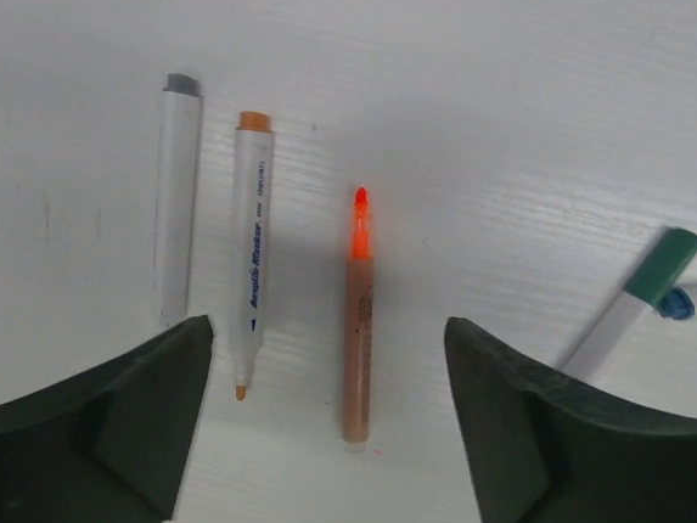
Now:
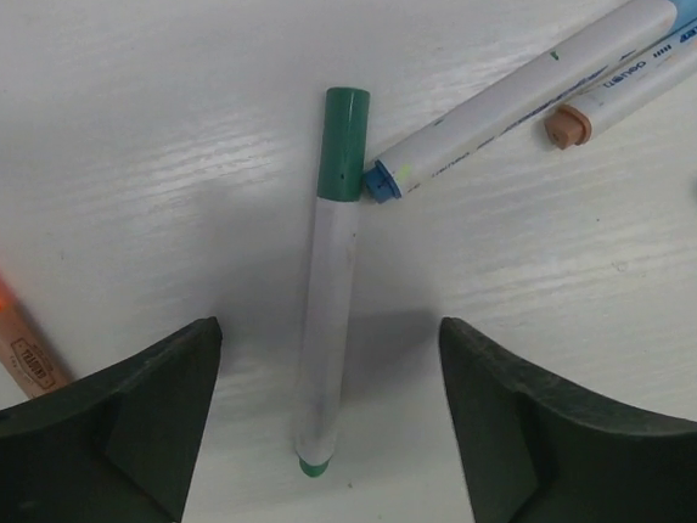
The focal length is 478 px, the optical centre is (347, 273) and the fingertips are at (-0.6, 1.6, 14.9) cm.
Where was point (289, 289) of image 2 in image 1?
[564, 339]
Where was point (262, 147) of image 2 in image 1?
[604, 240]
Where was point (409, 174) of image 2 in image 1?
out of view
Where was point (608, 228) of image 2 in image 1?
out of view
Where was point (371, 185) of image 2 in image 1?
[672, 303]
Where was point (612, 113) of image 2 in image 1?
out of view
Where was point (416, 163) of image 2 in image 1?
out of view
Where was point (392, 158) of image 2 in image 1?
out of view
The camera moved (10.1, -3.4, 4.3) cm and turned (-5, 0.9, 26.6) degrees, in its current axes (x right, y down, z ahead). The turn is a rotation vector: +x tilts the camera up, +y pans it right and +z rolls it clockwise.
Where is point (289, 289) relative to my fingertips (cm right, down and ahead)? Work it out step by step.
Match in image 1: (564, 339)
Lens distortion: small
Without the rotation = (564, 339) rotated by (5, -0.9, -26.6) degrees = (553, 197)
Shift in x = 553 - 289 = 264 px
Pixels from centre = 553 - 347 = 206 px
Depth = (focal length * move right - pixels from centre * move ahead) / shift = (478 * 10.1 - 206 * 4.3) / 264 = (4827.8 - 885.8) / 264 = 3942 / 264 = 14.9 cm
Right of the camera = (x - centre x) * depth / focal length = (289 - 347) * 14.9 / 478 = -1.8 cm
Down from the camera = (y - centre y) * depth / focal length = (289 - 273) * 14.9 / 478 = 0.5 cm
From the fingertips = (right, down, depth) - fingertips = (-1.8, 0.5, 14.9) - (-0.6, 1.6, 14.9) = (-1.2, -1.1, 0.0) cm
Would the fingertips close on that exact spot? maybe
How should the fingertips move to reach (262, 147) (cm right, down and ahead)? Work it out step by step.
Match in image 1: (604, 240)
Lens distortion: small
Without the rotation = (604, 240) rotated by (5, -0.9, -26.6) degrees = (548, 88)
Shift in x = 548 - 262 = 286 px
Pixels from centre = 548 - 347 = 201 px
Depth = (focal length * move right - pixels from centre * move ahead) / shift = (478 * 10.1 - 201 * 4.3) / 286 = (4827.8 - 864.3) / 286 = 3963.5 / 286 = 13.9 cm
Right of the camera = (x - centre x) * depth / focal length = (262 - 347) * 13.9 / 478 = -2.5 cm
Down from the camera = (y - centre y) * depth / focal length = (147 - 273) * 13.9 / 478 = -3.7 cm
From the fingertips = (right, down, depth) - fingertips = (-2.5, -3.7, 13.9) - (-0.6, 1.6, 14.9) = (-1.9, -5.3, -1.0) cm
Would the fingertips close on that exact spot? no
